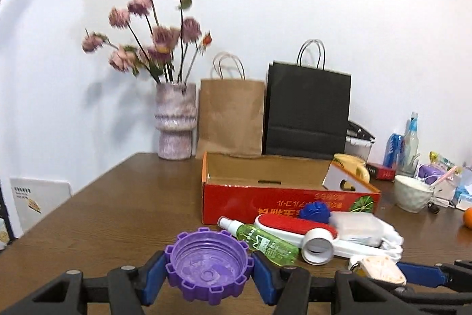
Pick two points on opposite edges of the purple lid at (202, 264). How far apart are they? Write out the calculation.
True size ≈ 4.8 cm
Edge pixels: (167, 259), (251, 272)
Size in the image = sqrt((251 - 167)^2 + (272 - 259)^2) = 85 px
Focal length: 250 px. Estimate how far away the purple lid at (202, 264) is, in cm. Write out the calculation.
Distance from the camera = focal length * true size / size in the image = 250 * 4.8 / 85 = 14.1 cm
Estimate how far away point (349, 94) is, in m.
0.640
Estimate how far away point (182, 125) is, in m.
0.733
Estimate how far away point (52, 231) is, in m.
0.351
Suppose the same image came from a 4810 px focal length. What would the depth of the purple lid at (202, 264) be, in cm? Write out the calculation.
Distance from the camera = focal length * true size / size in the image = 4810 * 4.8 / 85 = 271.6 cm
